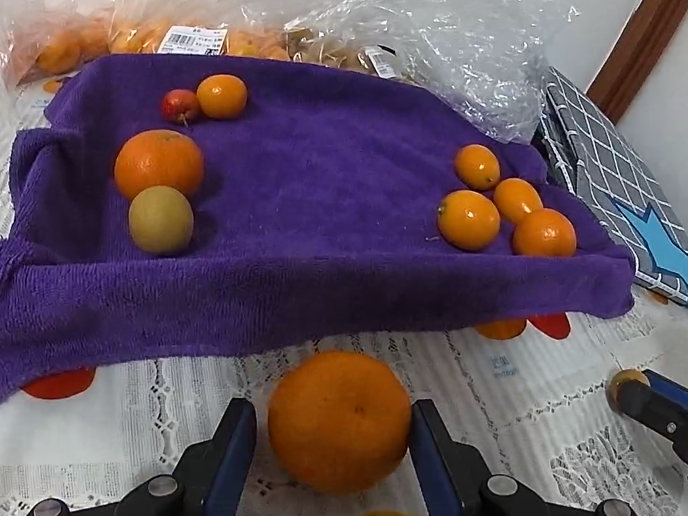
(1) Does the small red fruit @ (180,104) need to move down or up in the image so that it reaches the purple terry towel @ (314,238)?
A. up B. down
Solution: B
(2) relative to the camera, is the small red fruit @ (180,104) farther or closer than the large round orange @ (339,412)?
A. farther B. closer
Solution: A
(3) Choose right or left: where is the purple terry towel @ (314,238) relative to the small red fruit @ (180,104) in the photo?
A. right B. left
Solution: A
